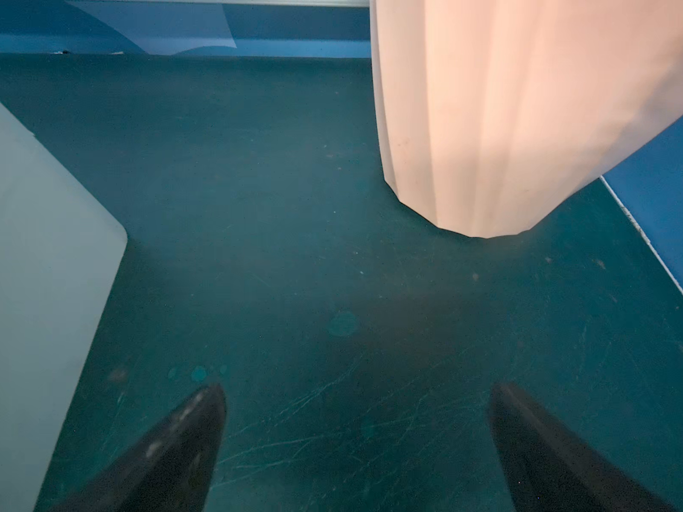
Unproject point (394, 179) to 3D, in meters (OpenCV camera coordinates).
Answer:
(0.041, -0.054, 0.214)

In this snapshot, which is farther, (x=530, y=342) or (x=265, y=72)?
(x=265, y=72)

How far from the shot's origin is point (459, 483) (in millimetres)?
144

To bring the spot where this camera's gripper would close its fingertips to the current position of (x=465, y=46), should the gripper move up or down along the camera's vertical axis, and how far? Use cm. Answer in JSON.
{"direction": "up", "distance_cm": 12.3}

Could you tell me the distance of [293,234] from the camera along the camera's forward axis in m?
0.218

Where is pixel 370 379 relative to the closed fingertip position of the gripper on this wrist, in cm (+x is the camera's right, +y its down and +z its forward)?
(1.3, 1.9, 7.0)

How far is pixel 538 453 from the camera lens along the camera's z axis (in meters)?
0.075

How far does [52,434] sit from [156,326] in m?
0.060

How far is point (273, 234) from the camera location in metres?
0.218

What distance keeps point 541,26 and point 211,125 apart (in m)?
0.278

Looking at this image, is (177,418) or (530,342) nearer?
(177,418)

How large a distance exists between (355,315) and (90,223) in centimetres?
16.9

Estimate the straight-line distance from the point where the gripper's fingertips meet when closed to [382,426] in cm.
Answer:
7.2

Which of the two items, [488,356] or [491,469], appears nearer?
[491,469]

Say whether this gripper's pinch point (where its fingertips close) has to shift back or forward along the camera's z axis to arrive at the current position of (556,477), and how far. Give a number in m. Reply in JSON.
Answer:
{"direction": "back", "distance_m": 0.027}

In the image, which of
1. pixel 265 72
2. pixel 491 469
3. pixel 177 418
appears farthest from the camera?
pixel 265 72

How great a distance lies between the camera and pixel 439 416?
15.8cm

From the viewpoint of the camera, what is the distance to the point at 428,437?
6.04 inches

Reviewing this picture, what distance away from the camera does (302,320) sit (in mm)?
184

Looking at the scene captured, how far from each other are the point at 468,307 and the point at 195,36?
43.3cm

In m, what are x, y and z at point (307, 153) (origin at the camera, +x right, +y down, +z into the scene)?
(-0.031, -0.090, 0.266)

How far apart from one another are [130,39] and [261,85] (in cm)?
19.9

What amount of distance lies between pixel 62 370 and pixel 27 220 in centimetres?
7.3

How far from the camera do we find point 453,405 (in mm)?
161

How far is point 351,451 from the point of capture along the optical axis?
0.492ft

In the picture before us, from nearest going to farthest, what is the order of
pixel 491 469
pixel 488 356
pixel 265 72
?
pixel 491 469 < pixel 488 356 < pixel 265 72

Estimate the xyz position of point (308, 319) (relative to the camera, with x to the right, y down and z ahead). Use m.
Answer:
(-0.020, 0.037, 0.185)
